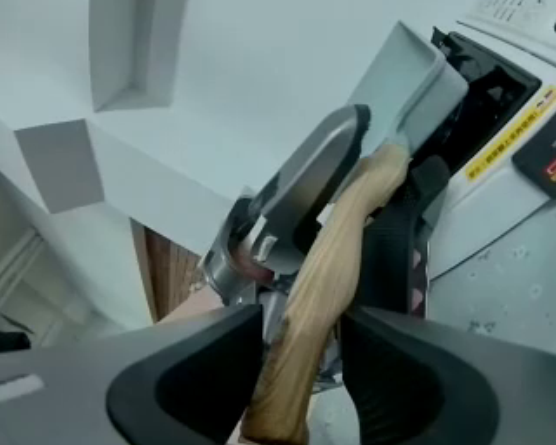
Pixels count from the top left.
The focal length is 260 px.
### Depth reading at point 292,66?
52 cm

### Depth reading at point 306,391?
10 cm

### Depth reading at point 138,152?
61 cm

